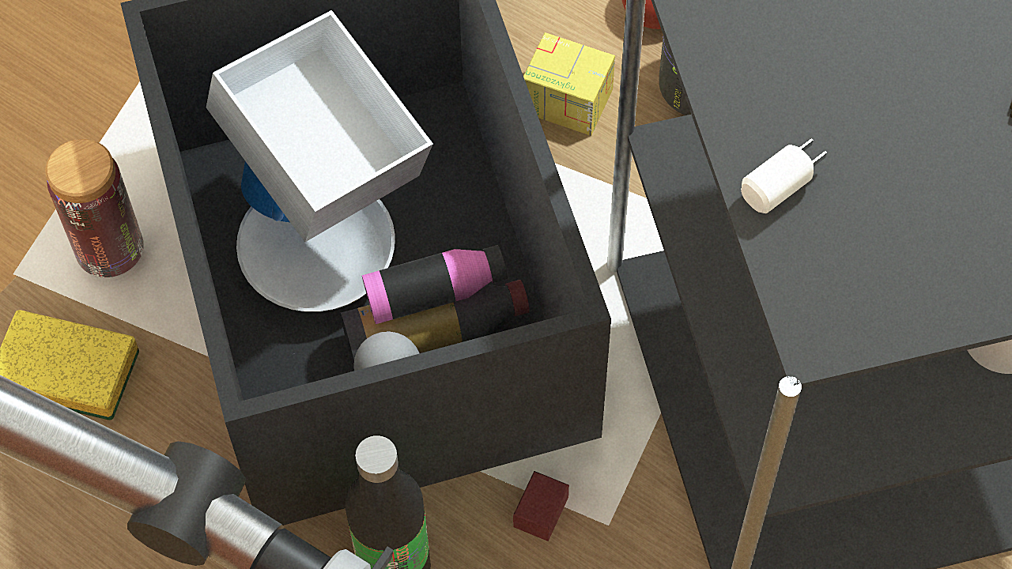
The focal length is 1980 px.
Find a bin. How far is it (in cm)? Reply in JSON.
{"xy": [318, 125], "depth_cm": 166.9}
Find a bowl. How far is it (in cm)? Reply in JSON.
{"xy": [316, 261], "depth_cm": 177.0}
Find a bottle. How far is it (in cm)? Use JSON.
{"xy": [432, 281], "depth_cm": 165.5}
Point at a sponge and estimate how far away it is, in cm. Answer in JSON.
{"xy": [69, 362], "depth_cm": 170.3}
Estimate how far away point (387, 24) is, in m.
1.75
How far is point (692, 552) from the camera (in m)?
1.64
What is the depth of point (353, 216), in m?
1.78
